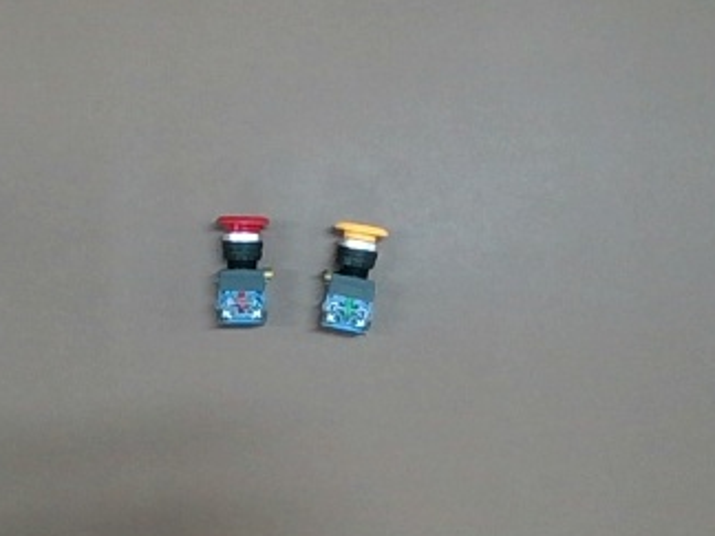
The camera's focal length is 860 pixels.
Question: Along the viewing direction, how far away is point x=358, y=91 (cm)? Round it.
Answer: 64

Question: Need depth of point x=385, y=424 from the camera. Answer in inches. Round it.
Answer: 25

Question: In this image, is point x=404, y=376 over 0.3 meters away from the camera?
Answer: yes

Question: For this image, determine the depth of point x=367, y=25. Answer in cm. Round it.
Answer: 64

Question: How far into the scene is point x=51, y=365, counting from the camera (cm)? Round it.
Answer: 61

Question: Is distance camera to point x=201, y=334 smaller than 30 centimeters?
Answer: no

